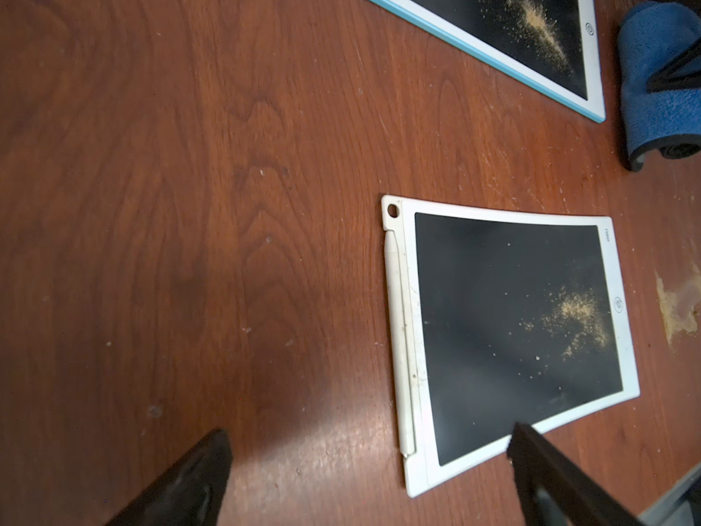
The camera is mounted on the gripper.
Give the lateral move that would center the gripper on the white-framed tablet near (x=493, y=273). Give it in cm.
right by 8.4
20 centimeters forward along the gripper axis — would that still leave it short of the white-framed tablet near (x=493, y=273)? Return a boolean.
false
